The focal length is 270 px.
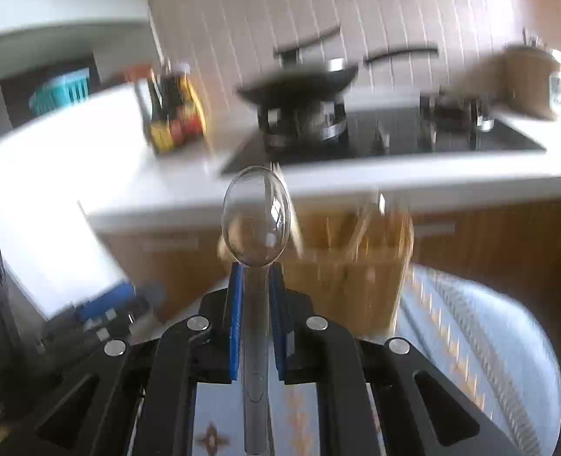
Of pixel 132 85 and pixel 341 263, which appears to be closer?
pixel 341 263

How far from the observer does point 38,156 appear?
0.371 meters

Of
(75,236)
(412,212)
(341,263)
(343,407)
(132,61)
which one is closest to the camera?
(343,407)

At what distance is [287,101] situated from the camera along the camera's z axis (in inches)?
20.37

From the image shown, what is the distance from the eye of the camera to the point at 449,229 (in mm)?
396

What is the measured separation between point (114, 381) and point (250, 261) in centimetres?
8.5

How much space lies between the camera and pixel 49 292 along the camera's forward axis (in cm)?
39.5

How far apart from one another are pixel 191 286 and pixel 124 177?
1.193 ft

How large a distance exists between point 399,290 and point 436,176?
219mm

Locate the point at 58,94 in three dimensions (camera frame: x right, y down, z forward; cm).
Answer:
(-61.9, -36.8, 48.5)

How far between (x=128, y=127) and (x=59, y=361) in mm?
748

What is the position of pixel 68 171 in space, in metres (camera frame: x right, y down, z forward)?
(-0.482, -0.120, 0.458)

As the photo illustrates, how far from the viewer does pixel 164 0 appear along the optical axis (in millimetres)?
642

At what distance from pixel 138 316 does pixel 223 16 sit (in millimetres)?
947

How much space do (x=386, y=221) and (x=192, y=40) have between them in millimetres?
920

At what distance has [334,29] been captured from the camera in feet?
1.579

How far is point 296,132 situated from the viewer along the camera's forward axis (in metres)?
0.588

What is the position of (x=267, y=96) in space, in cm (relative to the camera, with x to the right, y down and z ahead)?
(-2.3, -27.2, 50.9)

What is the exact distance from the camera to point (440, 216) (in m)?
0.381

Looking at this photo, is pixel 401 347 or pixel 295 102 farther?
pixel 295 102

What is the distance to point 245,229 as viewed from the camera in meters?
0.129

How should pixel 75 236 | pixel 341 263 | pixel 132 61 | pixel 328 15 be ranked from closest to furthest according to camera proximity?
pixel 341 263, pixel 75 236, pixel 328 15, pixel 132 61

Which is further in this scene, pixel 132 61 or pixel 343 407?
pixel 132 61
